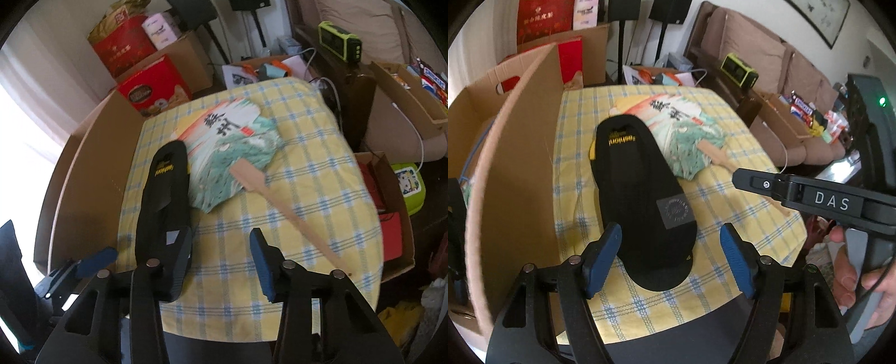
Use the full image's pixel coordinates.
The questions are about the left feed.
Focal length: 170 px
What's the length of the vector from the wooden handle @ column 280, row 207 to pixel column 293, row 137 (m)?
0.101 meters.
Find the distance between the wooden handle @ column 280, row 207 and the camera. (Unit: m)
0.177 meters.
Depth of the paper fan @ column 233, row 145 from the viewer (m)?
0.228 meters.
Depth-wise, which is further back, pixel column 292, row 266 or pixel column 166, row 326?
Pixel column 166, row 326.
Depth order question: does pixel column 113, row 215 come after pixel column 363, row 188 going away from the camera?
Yes.
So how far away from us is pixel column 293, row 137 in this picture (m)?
0.211 meters.
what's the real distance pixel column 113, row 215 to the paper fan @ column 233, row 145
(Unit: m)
0.222 meters.
